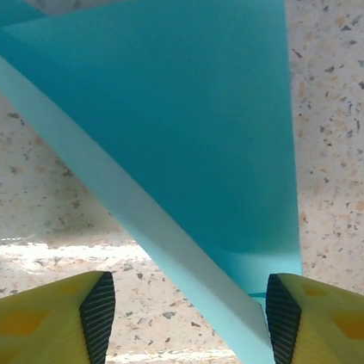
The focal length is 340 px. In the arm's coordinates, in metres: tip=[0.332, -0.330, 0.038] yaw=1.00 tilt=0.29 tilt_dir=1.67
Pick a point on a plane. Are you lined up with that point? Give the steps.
Plane: at (169, 131)
Going straight down, the gripper lands at: (177, 250)
Gap right in the image ≈ -0.001 m
Gap up in the image ≈ 0.040 m
Image right, in the arm's axes = (cos(yaw), sin(yaw)) = (cos(1.00), sin(1.00)) = (0.540, 0.841)
Image up, in the arm's axes = (-sin(yaw), cos(yaw)) = (-0.841, 0.540)
Move = gap right · image right + gap up · image up = -0.001 · (0.540, 0.841) + 0.040 · (-0.841, 0.540) = (-0.034, 0.021) m
Target = tip + move = (0.332, -0.330) + (-0.034, 0.021) = (0.298, -0.309) m
Length of the move = √((-0.034)² + 0.021²) = 0.040 m
Lined up (within 0.02 m)? 0.040 ≥ 0.02, so no
